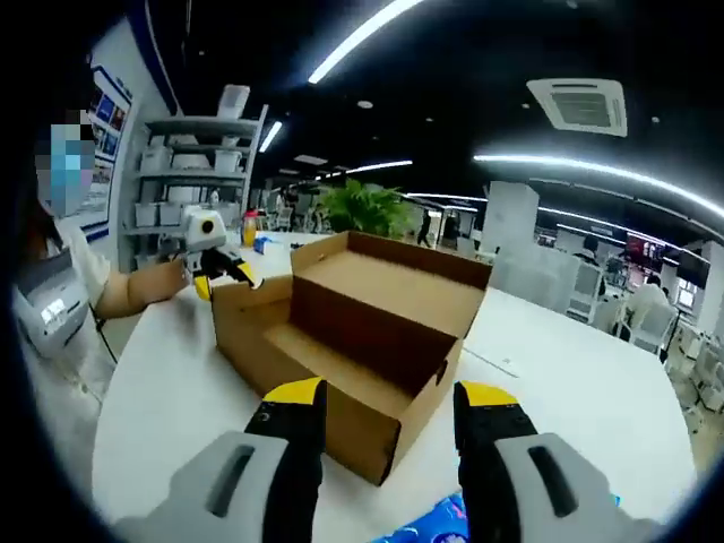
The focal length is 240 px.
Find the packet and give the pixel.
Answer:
[436, 525]

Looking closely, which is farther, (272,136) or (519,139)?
(272,136)

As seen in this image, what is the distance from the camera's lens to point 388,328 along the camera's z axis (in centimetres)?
29.4

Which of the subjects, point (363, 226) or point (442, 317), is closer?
point (442, 317)

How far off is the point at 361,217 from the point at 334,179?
514.4cm

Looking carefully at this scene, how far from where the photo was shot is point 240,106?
171.3 cm

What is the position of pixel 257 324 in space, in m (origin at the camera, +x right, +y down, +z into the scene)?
(-0.197, 0.075, 0.336)

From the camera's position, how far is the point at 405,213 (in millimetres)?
854

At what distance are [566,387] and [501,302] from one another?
0.520 metres

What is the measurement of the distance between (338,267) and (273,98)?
3756 millimetres

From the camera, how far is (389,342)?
11.62 inches

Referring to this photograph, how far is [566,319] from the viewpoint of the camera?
2.258ft

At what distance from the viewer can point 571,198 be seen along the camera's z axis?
3.858m

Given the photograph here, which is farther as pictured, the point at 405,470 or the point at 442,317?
the point at 442,317

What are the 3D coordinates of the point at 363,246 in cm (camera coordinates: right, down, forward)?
(-3.5, -6.1, 47.1)

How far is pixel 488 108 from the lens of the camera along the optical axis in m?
2.127

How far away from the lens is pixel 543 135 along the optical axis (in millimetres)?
2162

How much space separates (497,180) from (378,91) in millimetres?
3512
